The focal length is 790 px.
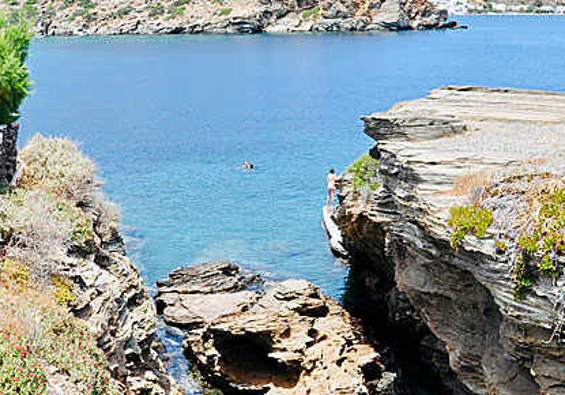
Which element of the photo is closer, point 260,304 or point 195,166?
point 260,304

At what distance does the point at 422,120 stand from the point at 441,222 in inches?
180

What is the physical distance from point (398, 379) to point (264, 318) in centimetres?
368

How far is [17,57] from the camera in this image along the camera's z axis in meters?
16.8

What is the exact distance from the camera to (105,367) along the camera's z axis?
12.5 meters

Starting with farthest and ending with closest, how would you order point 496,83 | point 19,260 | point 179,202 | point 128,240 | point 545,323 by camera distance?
point 496,83 > point 179,202 > point 128,240 > point 19,260 > point 545,323

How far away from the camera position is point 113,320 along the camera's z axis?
14.7 meters

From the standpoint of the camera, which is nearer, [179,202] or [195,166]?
[179,202]

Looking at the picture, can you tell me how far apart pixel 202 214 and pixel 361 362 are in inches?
738

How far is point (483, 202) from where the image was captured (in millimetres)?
12461

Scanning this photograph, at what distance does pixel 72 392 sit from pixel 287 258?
19.0 meters

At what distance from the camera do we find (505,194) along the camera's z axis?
1225 cm

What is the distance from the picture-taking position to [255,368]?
18206mm

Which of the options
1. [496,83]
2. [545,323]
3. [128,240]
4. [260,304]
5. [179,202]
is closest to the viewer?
[545,323]

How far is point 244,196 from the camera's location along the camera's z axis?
38780 mm

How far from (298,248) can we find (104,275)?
15582 mm

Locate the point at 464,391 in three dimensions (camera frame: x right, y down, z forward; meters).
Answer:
(4.08, 4.34, 17.45)

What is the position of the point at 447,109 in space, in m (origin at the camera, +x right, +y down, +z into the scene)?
(3.87, -2.06, 18.53)

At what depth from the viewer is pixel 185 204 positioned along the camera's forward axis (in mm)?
37096

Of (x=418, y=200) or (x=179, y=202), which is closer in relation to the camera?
(x=418, y=200)

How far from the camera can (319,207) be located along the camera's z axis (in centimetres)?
3677

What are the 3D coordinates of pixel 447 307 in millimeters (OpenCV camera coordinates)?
(3166, 2110, 15050)

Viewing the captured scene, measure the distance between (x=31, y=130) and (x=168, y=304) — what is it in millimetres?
28618
